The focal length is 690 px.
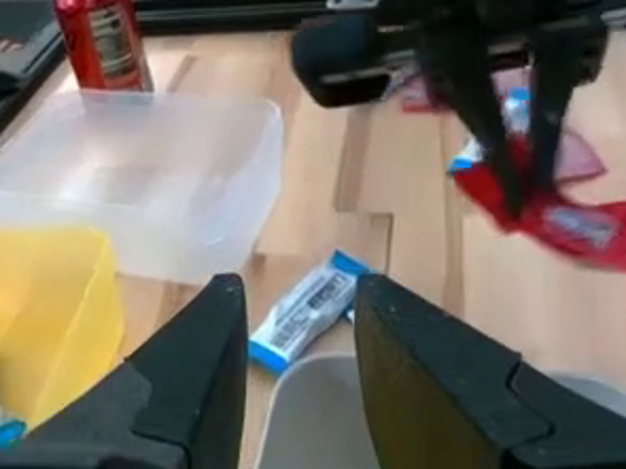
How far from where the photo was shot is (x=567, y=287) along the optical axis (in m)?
0.411

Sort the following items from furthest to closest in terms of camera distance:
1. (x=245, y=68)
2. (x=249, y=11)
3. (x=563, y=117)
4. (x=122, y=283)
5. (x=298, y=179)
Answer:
(x=249, y=11)
(x=245, y=68)
(x=298, y=179)
(x=122, y=283)
(x=563, y=117)

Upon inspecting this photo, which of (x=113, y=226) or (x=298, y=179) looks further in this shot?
(x=298, y=179)

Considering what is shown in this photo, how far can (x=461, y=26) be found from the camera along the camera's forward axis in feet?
0.947

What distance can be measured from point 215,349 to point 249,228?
0.361 metres

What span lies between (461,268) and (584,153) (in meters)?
0.141

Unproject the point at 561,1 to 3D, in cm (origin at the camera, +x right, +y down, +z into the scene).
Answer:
(10.0, -9.5, 28.3)

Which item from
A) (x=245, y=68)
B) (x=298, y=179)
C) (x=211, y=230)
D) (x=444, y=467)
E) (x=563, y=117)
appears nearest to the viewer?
(x=444, y=467)

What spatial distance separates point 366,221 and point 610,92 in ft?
0.771

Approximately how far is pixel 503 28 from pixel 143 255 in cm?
25.3

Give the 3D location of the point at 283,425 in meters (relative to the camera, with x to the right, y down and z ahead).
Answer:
(-0.013, 0.076, 0.281)

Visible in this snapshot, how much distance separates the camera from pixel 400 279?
428mm

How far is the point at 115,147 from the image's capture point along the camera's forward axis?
539mm

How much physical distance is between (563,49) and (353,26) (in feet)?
0.282

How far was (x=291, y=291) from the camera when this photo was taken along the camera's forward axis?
0.410m

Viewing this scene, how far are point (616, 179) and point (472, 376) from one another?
1.459 feet

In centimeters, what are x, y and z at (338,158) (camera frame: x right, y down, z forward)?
(1.8, -5.9, 52.6)

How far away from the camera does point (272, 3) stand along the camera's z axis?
71.2cm

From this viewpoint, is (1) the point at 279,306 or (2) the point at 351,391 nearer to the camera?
(2) the point at 351,391

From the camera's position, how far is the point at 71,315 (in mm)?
421

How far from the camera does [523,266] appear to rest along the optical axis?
0.427 m

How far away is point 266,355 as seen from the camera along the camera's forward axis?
0.380 meters

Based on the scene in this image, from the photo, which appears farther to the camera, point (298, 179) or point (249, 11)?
point (249, 11)
